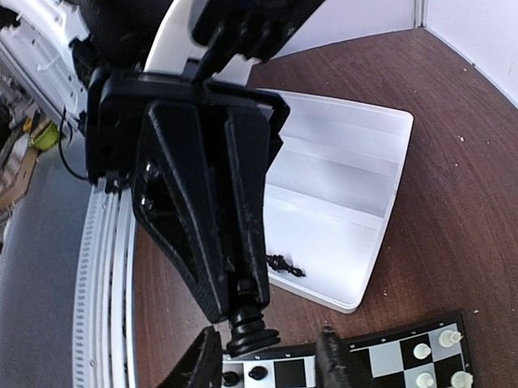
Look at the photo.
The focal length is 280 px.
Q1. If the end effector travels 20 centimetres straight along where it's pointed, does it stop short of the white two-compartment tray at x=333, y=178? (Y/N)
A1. Y

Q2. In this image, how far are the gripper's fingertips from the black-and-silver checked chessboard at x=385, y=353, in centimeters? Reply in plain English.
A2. The black-and-silver checked chessboard sits 20.0 centimetres from the gripper's fingertips.

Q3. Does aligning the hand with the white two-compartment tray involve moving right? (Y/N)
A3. Y

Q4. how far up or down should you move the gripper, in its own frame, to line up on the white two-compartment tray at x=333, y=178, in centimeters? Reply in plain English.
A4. The TCP, moving up or down in the tool frame to center on the white two-compartment tray at x=333, y=178, needs to go 4.0 centimetres down.

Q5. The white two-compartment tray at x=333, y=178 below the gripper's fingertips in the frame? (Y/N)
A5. N.

